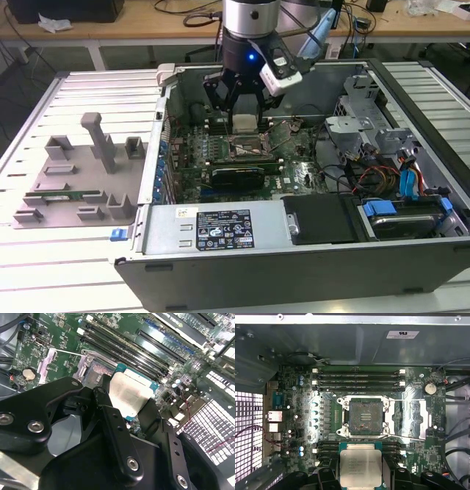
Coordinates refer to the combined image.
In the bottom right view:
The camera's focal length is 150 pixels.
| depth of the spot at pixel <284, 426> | 25.4 centimeters |
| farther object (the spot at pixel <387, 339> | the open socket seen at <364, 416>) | the open socket seen at <364, 416> |
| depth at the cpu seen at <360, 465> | 14.9 centimeters |
